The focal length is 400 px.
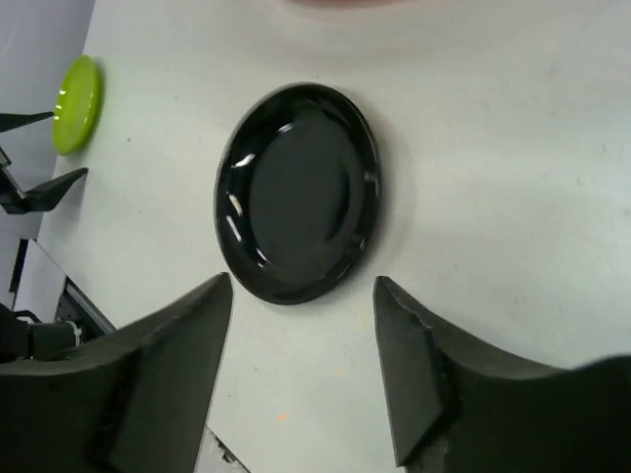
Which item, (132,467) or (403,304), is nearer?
(132,467)

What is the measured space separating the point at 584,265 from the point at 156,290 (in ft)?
1.192

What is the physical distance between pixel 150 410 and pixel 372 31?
264 mm

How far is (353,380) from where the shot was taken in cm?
24.2

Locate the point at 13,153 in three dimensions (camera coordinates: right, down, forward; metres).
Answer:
(-0.497, -0.137, 0.661)

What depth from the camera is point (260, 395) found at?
0.291 meters

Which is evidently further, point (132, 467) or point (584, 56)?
point (584, 56)

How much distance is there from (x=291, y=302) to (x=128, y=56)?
442 mm

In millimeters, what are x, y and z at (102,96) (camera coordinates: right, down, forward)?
(-302, -197, 568)

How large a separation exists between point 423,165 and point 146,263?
0.317m

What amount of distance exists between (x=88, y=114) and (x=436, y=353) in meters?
0.616

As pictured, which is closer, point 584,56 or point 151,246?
point 584,56

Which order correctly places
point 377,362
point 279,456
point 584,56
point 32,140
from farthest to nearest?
point 32,140 → point 279,456 → point 377,362 → point 584,56

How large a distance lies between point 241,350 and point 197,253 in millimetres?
104

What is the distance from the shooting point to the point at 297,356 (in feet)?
0.894

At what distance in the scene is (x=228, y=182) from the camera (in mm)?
328

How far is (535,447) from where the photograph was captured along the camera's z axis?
45 millimetres

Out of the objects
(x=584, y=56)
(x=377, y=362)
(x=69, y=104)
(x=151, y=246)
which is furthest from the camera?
(x=69, y=104)

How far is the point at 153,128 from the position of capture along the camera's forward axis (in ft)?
1.485

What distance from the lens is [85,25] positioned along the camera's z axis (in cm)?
67.2

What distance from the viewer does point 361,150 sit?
250 mm

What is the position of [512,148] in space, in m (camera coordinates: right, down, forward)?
(0.099, -0.044, 0.199)

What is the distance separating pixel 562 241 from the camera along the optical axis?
18.0 centimetres
